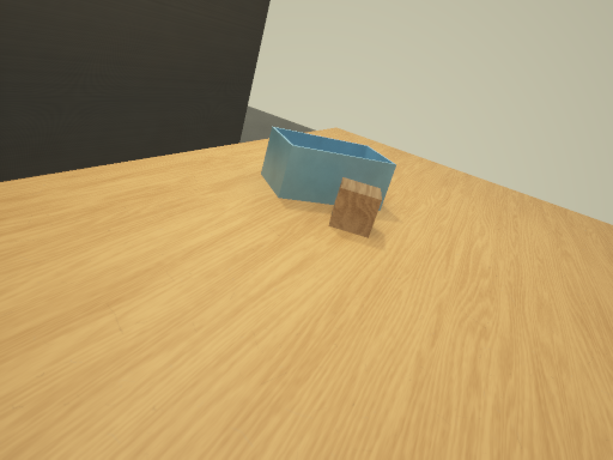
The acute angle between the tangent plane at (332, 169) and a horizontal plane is 90°.
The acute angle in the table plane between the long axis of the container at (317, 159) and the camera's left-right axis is 21°.
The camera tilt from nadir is 68°.
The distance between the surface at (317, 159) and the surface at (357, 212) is 0.09 metres.
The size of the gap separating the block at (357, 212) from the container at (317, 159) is 0.03 metres.
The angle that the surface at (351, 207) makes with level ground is 90°.
